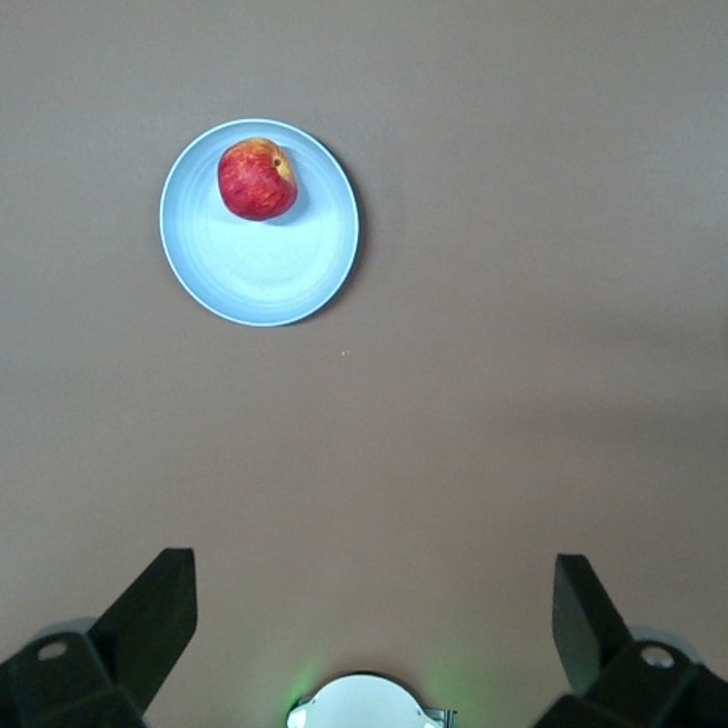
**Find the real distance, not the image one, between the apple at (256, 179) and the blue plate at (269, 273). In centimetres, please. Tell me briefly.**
Around 13.2 cm, point to point.

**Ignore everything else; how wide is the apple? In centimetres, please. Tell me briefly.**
The apple: about 6.7 cm.

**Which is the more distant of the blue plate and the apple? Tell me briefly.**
Looks like the blue plate.

